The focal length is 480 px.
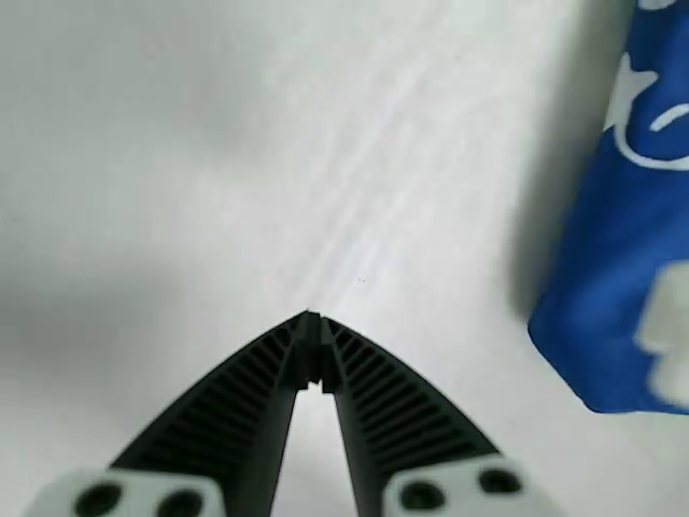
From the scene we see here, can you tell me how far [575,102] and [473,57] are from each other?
37 millimetres

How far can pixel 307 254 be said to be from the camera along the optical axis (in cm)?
17.7

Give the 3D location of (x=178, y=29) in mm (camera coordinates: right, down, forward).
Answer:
(-52, -72, 154)

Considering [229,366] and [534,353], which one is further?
[534,353]

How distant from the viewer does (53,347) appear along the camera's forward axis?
188 millimetres

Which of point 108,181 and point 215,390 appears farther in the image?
point 108,181

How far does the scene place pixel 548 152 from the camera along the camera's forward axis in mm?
166

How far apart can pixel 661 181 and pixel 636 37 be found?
0.152 feet

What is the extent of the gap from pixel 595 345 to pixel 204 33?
159 mm

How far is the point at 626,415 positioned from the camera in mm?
199

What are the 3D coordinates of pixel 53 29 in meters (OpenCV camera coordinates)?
(-0.092, -0.072, 0.153)

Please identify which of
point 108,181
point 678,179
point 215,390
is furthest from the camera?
point 108,181

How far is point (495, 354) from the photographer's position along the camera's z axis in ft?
0.62

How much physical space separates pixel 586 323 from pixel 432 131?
0.261 ft

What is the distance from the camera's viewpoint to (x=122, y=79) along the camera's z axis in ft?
0.52

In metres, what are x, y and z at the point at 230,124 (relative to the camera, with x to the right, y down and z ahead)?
(-0.038, -0.045, 0.162)

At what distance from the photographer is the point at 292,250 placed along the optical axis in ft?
0.58

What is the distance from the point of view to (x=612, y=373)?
0.16m

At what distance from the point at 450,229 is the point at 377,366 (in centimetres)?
8.1

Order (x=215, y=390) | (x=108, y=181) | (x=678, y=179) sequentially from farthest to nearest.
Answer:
(x=108, y=181) > (x=678, y=179) > (x=215, y=390)

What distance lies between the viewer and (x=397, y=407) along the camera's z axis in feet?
0.31

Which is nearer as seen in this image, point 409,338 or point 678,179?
point 678,179

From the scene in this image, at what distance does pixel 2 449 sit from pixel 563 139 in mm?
251
